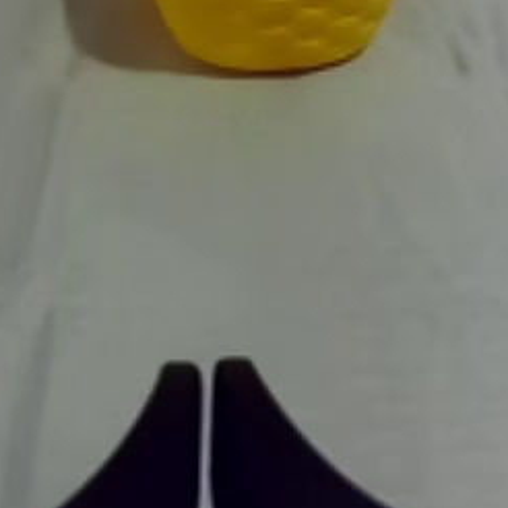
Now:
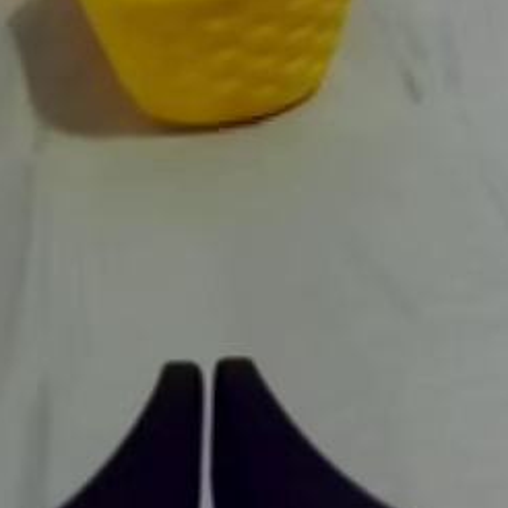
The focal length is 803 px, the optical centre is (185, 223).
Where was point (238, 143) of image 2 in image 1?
[277, 93]
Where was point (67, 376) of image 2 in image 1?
[75, 306]
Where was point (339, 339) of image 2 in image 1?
[366, 301]
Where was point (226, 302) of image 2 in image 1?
[251, 249]
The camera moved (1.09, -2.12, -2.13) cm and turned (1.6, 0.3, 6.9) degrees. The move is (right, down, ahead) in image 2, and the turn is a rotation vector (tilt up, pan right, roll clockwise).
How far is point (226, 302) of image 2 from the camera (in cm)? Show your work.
Match in image 1: (251, 249)
Lens distortion: small
Without the rotation = (251, 249) rotated by (-1.6, -0.3, -6.9) degrees = (251, 264)
Parallax in y = 264 - 302 = -38 px
Pixels from centre = 264 - 223 = 41 px
Depth = (focal length * move down - pixels from centre * move ahead) / parallax = (803 * (-2.12) - 41 * (-2.13)) / (-38) = (-1702.36 - (-87.33)) / (-38) = -1615.03 / (-38) = 42.5 cm
